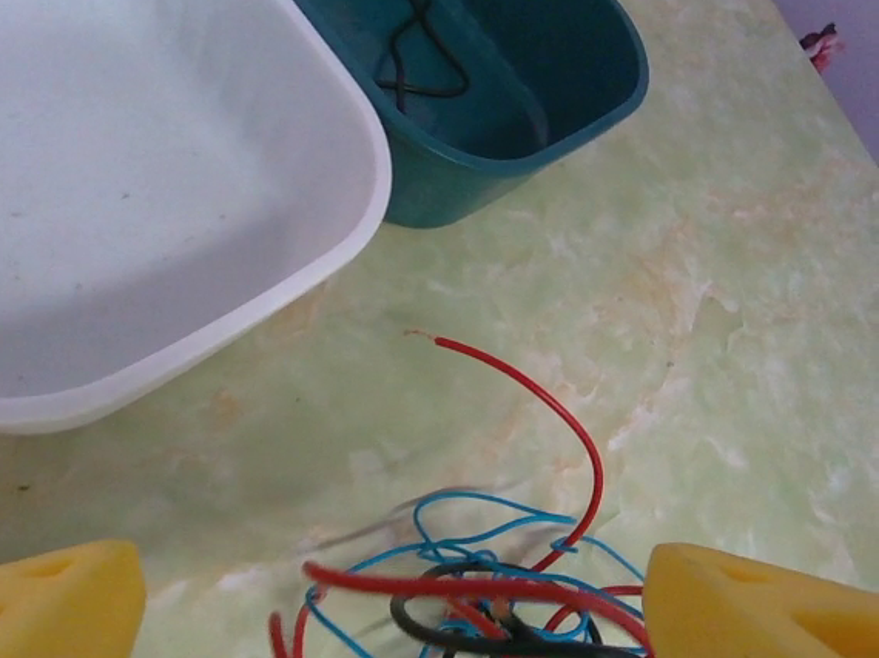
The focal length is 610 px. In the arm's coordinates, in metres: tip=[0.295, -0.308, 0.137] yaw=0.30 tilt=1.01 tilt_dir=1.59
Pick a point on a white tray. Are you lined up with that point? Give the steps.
White tray: pixel (278, 293)
Spot straight below the gripper: (245, 581)
Offset right in the image ≈ -0.012 m (measured parallel to the ground, though from here the point appears right of the landing spot)
Offset up in the image ≈ 0.069 m
Image right, in the arm's axes = (cos(yaw), sin(yaw)) = (cos(0.30), sin(0.30)) = (0.955, 0.296)
Image up, in the arm's axes = (-sin(yaw), cos(yaw)) = (-0.296, 0.955)
Move = offset right · image right + offset up · image up = -0.012 · (0.955, 0.296) + 0.069 · (-0.296, 0.955) = (-0.032, 0.062) m
New position = tip + move = (0.295, -0.308) + (-0.032, 0.062) = (0.263, -0.246) m
Length of the move = √((-0.032)² + 0.062²) = 0.070 m
Lined up (within 0.02 m)? 0.070 ≥ 0.02, so no
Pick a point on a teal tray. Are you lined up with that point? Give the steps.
Teal tray: pixel (455, 174)
Spot straight below the gripper: (245, 581)
Offset right in the image ≈ 0.048 m
Offset up in the image ≈ 0.134 m
Image right, in the arm's axes = (cos(yaw), sin(yaw)) = (cos(0.30), sin(0.30)) = (0.955, 0.296)
Image up, in the arm's axes = (-sin(yaw), cos(yaw)) = (-0.296, 0.955)
Move = offset right · image right + offset up · image up = 0.048 · (0.955, 0.296) + 0.134 · (-0.296, 0.955) = (0.006, 0.142) m
New position = tip + move = (0.295, -0.308) + (0.006, 0.142) = (0.301, -0.166) m
Length of the move = √(0.006² + 0.142²) = 0.142 m
Lined up (within 0.02 m)? 0.142 ≥ 0.02, so no
